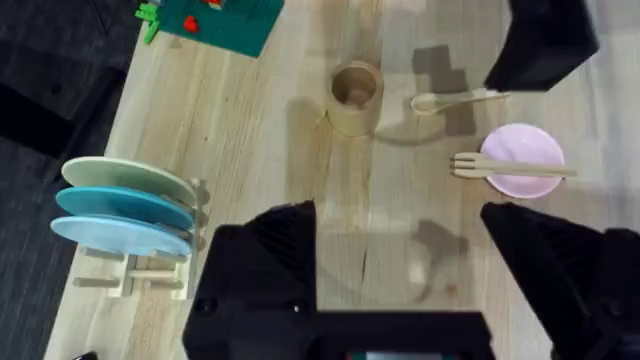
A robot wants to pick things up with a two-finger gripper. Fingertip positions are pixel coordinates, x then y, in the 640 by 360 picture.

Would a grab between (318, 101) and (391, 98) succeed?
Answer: Yes

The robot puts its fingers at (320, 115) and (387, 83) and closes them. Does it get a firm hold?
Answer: Yes

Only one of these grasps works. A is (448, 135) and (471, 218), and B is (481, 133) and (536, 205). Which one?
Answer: B

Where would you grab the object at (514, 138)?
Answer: [[480, 133], [539, 204]]

